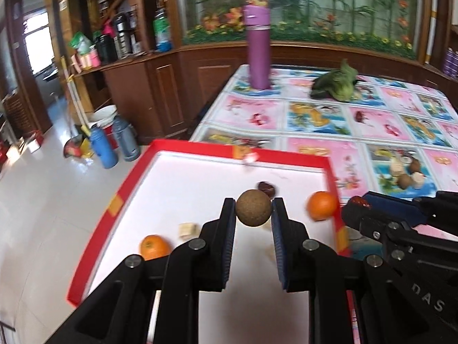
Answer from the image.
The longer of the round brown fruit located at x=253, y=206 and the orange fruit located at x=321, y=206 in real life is the orange fruit.
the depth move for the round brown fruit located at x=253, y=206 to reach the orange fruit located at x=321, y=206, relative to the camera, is farther
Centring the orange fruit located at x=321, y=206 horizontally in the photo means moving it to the left.
